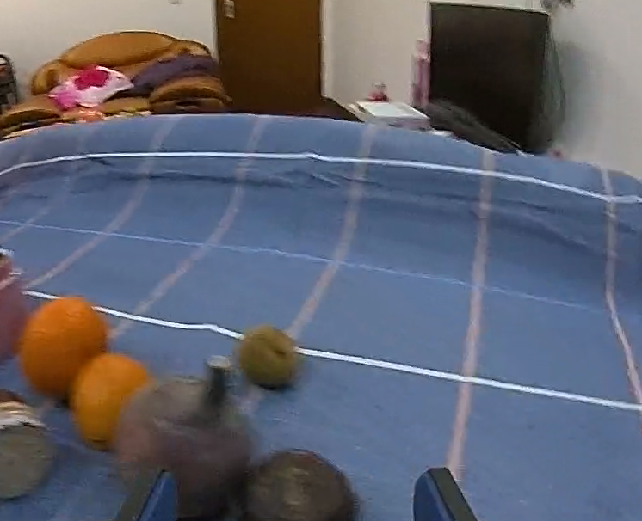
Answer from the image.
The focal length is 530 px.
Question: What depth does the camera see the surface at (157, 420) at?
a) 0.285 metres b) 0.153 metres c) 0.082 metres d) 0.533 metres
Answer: b

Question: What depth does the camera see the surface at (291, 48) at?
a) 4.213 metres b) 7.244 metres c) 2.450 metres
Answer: a

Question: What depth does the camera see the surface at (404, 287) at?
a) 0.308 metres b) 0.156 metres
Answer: a

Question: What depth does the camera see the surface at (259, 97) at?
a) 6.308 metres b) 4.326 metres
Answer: b

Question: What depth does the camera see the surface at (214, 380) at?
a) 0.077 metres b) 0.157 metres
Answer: b

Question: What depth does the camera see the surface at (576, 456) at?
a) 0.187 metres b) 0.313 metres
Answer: a

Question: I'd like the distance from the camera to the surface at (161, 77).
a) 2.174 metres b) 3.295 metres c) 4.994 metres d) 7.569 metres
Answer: b

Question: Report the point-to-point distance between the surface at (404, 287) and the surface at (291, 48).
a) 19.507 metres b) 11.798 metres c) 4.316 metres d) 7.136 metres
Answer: c

